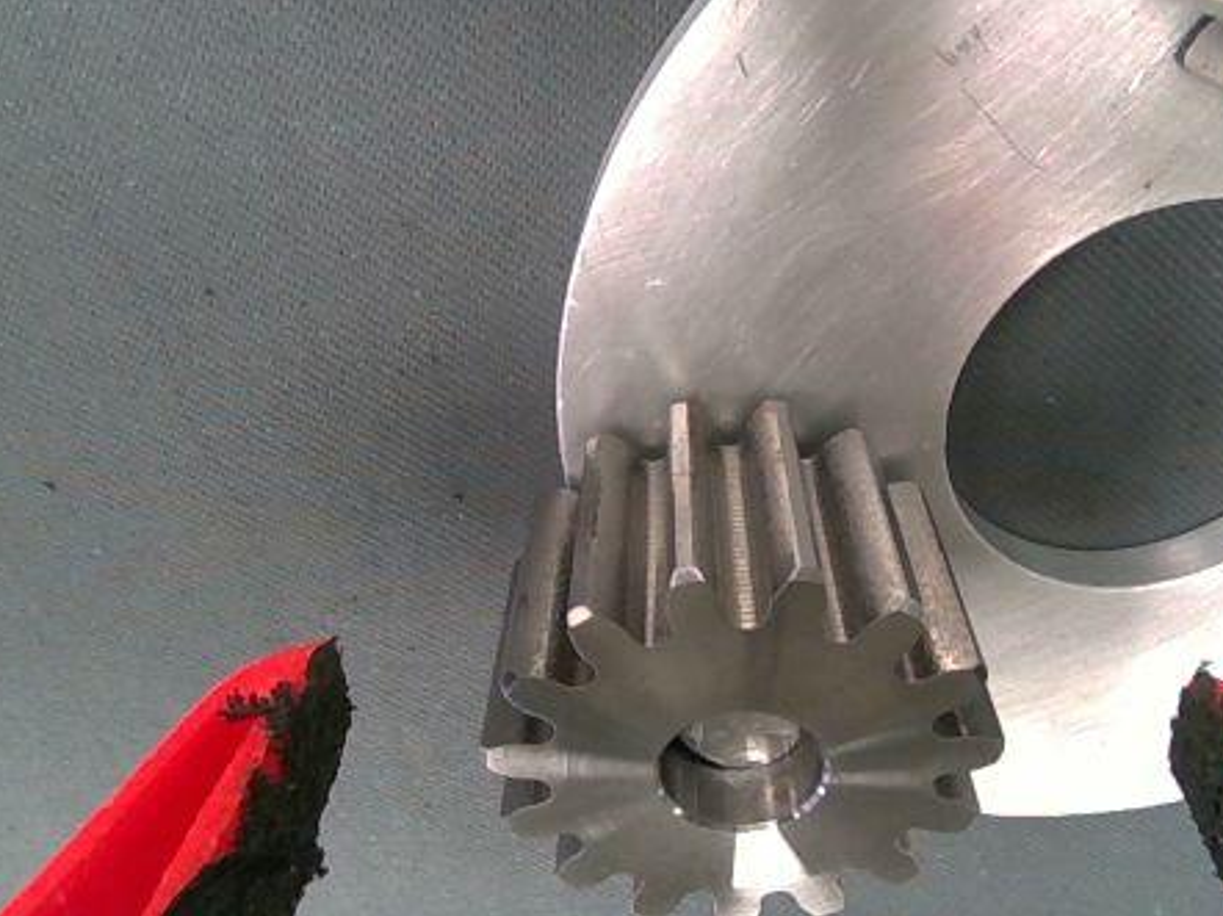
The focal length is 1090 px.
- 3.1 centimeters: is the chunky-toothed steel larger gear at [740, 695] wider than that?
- yes
